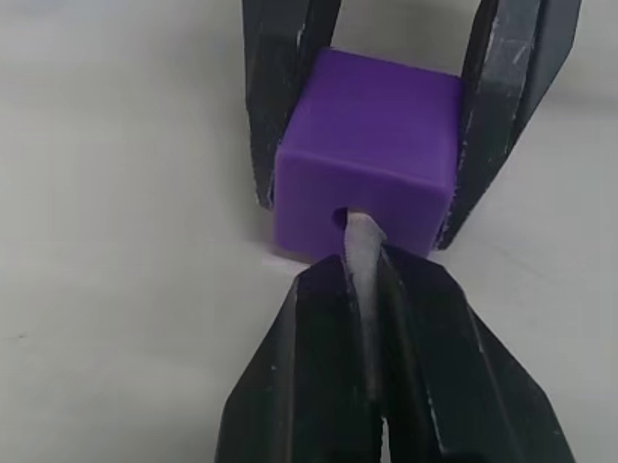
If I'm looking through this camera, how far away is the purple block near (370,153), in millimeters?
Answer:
The camera is 95 mm from the purple block near (370,153).
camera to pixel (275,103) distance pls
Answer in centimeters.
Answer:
10 cm or so.
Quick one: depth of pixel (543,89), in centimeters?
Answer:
Approximately 10 cm.
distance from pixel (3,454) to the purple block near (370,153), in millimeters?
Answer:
Looks like 76 mm.
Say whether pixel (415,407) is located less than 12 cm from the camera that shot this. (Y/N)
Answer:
Y
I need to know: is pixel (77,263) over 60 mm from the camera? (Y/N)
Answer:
Y
